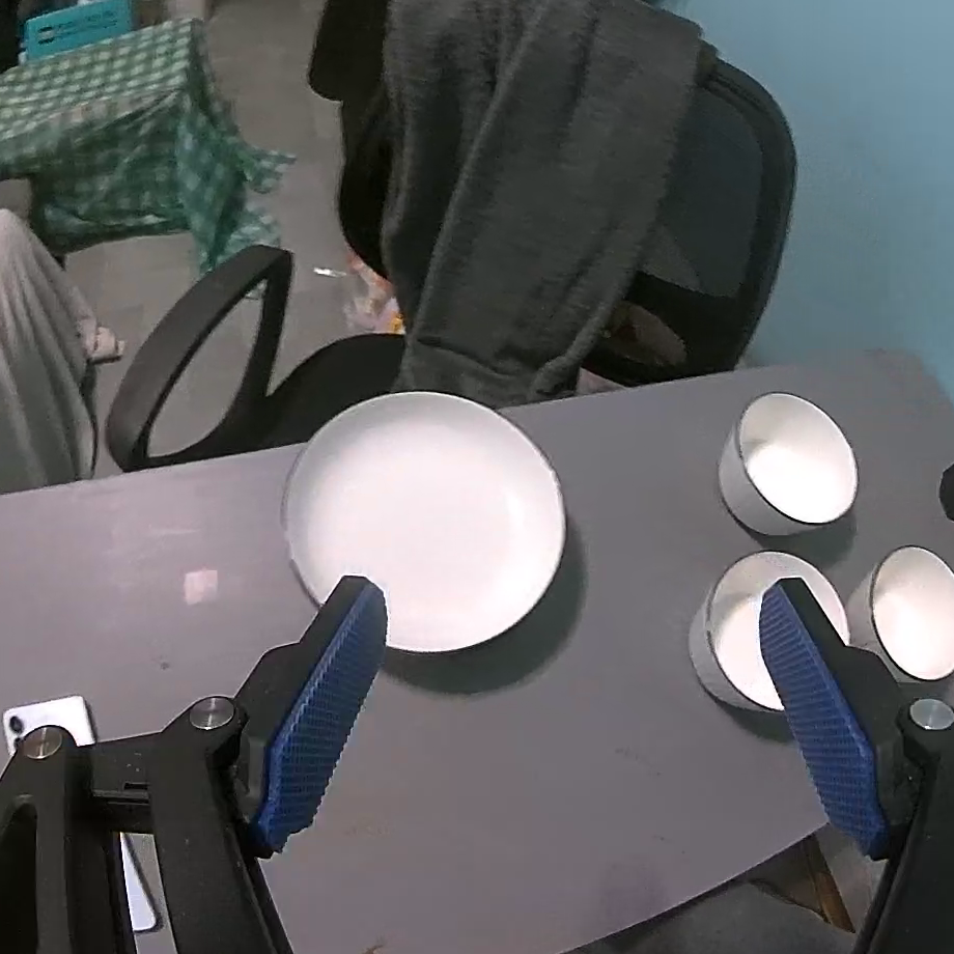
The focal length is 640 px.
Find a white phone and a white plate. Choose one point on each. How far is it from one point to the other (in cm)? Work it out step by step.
White phone: at (60, 710), depth ≈ 26.5 cm
White plate: at (426, 520), depth ≈ 39.4 cm
Gap across the image ≈ 25.0 cm
Depth gap = 39.4 - 26.5 = 12.9 cm
Straight-line distance = √(gap across the image² + depth gap²) = √(25.0² + 12.9²) = 28.1 cm
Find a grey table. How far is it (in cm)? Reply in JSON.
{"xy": [471, 756], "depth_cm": 33.8}
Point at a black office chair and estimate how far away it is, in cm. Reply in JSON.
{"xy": [741, 194], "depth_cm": 52.5}
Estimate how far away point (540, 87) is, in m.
0.49
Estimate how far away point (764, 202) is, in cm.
51.5
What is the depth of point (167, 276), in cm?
120.6
